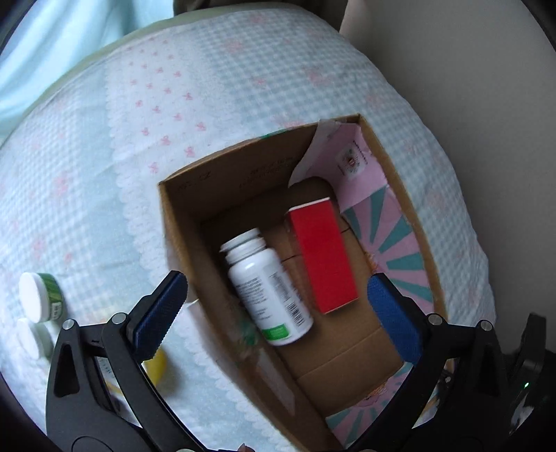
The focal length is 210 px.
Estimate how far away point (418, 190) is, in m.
0.272
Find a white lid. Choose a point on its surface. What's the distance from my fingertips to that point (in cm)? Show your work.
Where the fingertips would meet: at (277, 269), depth ≈ 13.1 cm
White lid: at (244, 237), depth ≈ 17.6 cm
Ahead = object depth − fingertip depth = 17.6 − 13.1 = 4.5 cm
Right of the fingertips ≈ -2.8 cm
Down from the fingertips ≈ -1.5 cm
Distance = √(ahead² + right² + down²) = √(4.5² + (-2.8)² + (-1.5)²) = 5.5 cm
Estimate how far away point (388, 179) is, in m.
0.155
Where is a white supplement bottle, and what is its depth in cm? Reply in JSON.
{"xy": [261, 281], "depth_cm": 16.8}
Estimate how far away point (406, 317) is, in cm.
6.6
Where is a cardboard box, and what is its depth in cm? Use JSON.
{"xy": [236, 190], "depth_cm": 18.6}
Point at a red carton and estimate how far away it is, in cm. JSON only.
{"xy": [313, 220], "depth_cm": 19.1}
